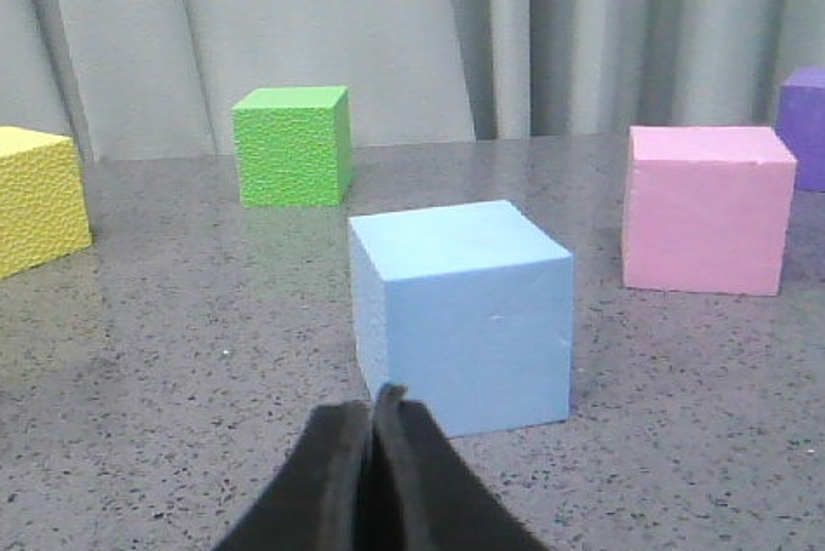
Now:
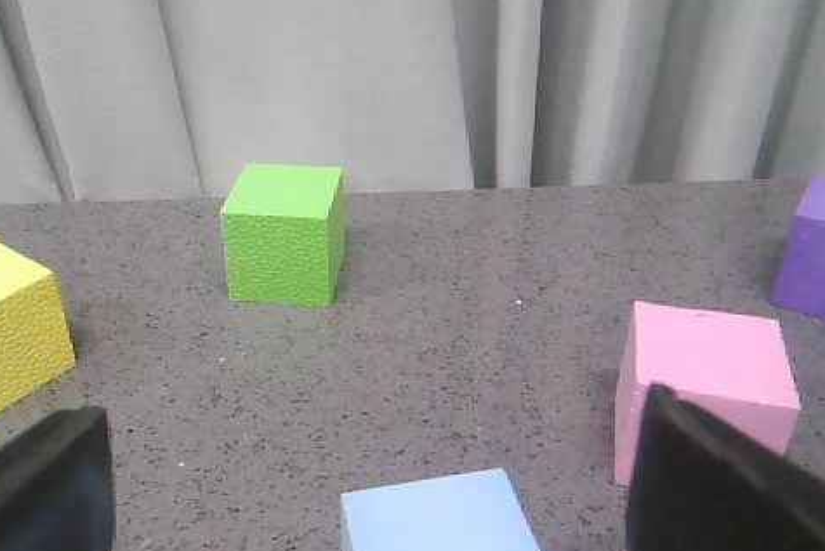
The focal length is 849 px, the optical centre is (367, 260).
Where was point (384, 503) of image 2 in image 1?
[391, 220]
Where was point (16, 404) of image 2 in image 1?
[32, 268]
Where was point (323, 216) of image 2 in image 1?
[330, 106]
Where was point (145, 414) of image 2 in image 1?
[158, 269]
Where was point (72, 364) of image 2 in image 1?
[88, 243]
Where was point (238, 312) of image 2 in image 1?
[250, 212]
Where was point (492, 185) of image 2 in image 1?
[493, 136]
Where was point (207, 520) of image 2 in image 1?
[219, 324]
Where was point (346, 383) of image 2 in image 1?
hidden
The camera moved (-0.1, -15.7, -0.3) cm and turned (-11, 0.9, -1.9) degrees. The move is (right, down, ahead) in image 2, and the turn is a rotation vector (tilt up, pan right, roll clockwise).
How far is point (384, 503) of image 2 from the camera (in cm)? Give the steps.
Same point in image 1: (391, 220)
Lens distortion: small
Without the rotation = (391, 220) rotated by (11, -0.9, 1.9) degrees = (382, 54)
Shift in y = 54 − 503 = -449 px
Pixels from centre = 54 − 260 = -206 px
Depth = (focal length × move down − pixels from centre × move ahead) ÷ shift = (849 × (-15.7) − (-206) × (-0.3)) ÷ (-449) = (-13329.3 − 61.8) ÷ (-449) = -13391.1 ÷ (-449) = 29.8 cm
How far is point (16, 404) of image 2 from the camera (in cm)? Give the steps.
Same point in image 1: (32, 268)
Lens distortion: small
Without the rotation = (32, 268) rotated by (11, -0.9, 1.9) degrees = (13, 91)
Shift in y = 91 − 404 = -313 px
Pixels from centre = 91 − 260 = -169 px
Depth = (focal length × move down − pixels from centre × move ahead) ÷ shift = (849 × (-15.7) − (-169) × (-0.3)) ÷ (-313) = (-13329.3 − 50.7) ÷ (-313) = -13380 ÷ (-313) = 42.7 cm
